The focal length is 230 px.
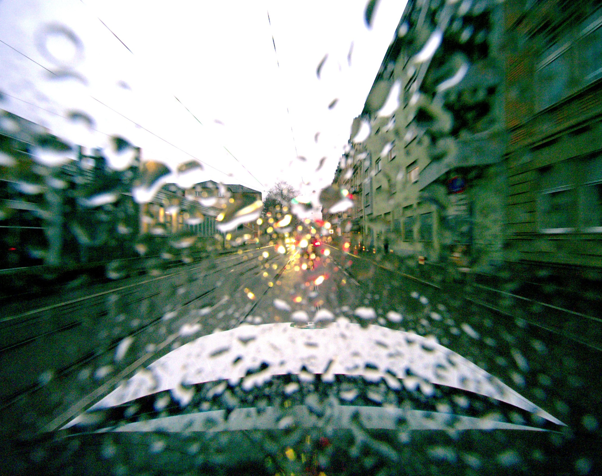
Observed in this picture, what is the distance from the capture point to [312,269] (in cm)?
1891

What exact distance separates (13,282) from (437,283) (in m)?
12.5

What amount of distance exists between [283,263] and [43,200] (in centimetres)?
1264

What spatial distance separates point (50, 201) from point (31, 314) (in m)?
10.3

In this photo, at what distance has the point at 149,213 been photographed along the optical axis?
18638 millimetres

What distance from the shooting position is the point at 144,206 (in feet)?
59.2

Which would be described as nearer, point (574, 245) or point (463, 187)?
point (574, 245)

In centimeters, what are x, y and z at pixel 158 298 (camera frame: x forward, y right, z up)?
(597, -388, -160)

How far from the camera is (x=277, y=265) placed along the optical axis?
12.4 meters

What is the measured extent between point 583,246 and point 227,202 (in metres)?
57.2

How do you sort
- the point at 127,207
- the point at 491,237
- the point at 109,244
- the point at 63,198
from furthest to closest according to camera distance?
the point at 127,207 → the point at 109,244 → the point at 63,198 → the point at 491,237

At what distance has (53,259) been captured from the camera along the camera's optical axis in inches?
454

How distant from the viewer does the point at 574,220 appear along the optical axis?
229 inches

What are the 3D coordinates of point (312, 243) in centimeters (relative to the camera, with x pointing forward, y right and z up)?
(1898, 58, -55)

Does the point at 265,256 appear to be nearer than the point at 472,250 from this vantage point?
No

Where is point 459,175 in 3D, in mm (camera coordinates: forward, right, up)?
(7363, 5029, 1983)

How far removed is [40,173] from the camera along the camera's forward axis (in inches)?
455

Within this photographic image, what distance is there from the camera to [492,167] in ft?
27.3

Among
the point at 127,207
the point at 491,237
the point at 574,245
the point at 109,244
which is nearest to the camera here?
the point at 574,245

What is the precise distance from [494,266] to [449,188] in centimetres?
363

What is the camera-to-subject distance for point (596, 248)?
5.34m

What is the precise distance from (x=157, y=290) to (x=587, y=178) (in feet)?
39.1

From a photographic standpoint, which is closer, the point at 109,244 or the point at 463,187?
the point at 463,187
